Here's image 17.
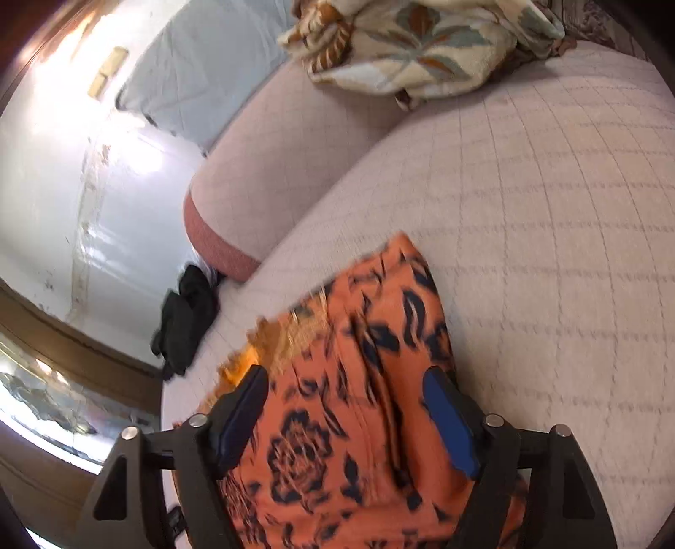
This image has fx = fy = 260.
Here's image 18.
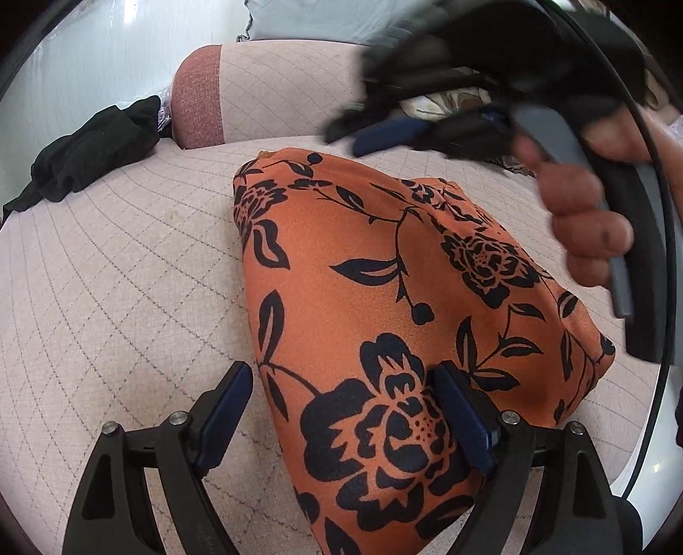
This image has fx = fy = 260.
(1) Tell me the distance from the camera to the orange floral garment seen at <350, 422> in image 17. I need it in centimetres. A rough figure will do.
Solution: 15 cm
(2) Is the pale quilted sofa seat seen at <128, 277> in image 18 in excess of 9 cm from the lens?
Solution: yes
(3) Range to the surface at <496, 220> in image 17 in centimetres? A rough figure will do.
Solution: 17 cm
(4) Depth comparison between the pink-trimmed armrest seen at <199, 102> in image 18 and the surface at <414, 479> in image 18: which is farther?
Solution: the pink-trimmed armrest seen at <199, 102> in image 18
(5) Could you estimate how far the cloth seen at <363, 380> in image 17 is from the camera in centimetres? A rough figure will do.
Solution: 16 cm
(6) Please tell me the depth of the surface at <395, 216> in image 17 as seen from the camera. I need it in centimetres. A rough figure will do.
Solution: 25 cm
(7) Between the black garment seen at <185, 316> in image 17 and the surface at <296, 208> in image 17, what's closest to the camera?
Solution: the surface at <296, 208> in image 17
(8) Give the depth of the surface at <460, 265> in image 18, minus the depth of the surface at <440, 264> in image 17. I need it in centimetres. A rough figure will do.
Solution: -5 cm
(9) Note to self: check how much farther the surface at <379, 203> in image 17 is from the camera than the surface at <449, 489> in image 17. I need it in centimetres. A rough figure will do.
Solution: 19 cm
